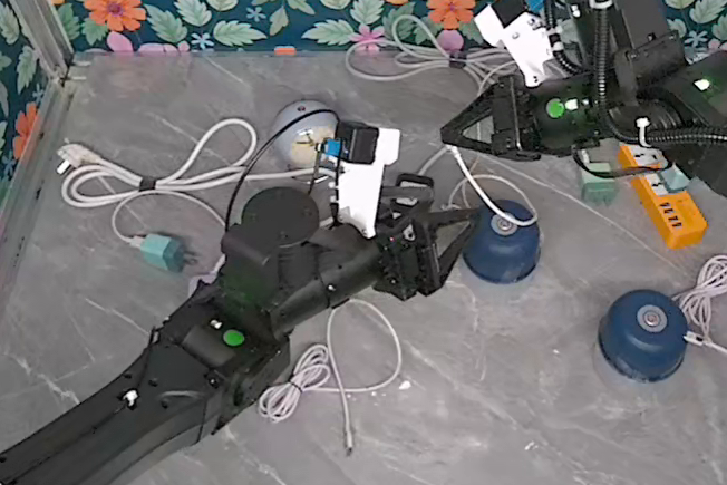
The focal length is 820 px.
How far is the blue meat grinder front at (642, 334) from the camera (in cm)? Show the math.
Actual span ≈ 9.5 cm
Edges: (642, 287), (642, 380)
Span in the image = 380 - 287 = 93 px
Depth = focal length · actual span / span in the image = 820 · 9.5 / 93 = 83.8 cm
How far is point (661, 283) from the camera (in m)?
0.990
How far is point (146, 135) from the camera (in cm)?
114.0
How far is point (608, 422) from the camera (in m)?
0.886
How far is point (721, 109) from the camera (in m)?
0.550
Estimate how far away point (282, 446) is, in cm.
87.0
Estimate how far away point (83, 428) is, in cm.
50.2
